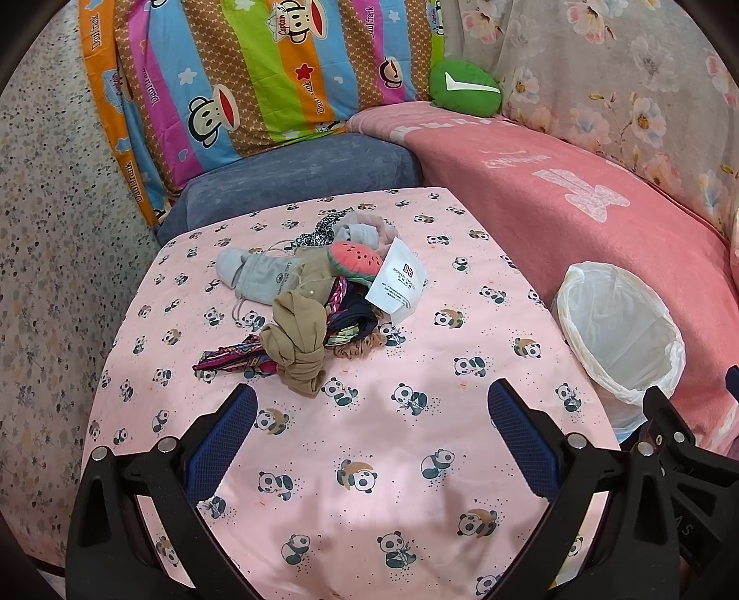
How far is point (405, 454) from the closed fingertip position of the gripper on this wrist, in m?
0.145

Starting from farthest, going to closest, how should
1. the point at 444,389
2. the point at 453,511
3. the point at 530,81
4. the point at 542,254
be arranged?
1. the point at 530,81
2. the point at 542,254
3. the point at 444,389
4. the point at 453,511

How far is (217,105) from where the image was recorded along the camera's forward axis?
2.241 ft

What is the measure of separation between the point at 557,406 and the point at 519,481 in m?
0.092

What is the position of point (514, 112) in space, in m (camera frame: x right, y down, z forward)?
(0.667, -0.868, 0.984)

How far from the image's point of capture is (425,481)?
207 millimetres

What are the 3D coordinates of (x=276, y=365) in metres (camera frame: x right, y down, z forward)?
(-0.098, 0.069, 0.281)

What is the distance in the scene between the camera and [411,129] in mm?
815

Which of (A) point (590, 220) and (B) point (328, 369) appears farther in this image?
(A) point (590, 220)

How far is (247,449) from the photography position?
9.15 inches

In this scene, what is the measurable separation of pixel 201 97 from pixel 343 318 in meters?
0.925

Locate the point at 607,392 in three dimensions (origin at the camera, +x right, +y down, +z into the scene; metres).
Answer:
(0.269, 0.105, 0.227)

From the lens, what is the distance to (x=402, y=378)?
0.924ft

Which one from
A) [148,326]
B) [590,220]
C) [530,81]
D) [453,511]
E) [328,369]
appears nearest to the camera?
[453,511]

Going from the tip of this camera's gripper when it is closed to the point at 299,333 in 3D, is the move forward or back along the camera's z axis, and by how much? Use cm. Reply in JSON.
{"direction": "forward", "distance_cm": 12.0}

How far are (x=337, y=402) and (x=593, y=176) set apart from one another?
865 mm

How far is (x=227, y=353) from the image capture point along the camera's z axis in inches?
11.05

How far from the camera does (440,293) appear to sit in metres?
0.360

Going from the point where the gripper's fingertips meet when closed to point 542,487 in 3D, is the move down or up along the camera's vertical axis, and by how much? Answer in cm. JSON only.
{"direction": "down", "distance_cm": 2.1}

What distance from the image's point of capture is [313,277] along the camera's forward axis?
1.116 ft

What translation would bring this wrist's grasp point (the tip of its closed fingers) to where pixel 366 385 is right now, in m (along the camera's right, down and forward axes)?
(-0.003, 0.052, 0.150)

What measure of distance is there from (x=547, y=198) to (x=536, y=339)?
0.352 metres

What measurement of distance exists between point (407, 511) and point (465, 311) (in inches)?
9.28

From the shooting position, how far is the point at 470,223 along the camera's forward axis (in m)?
0.476

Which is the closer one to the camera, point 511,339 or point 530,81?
point 511,339

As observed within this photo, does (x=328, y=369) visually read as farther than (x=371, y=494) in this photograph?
Yes

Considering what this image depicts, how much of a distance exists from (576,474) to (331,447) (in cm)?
22.5
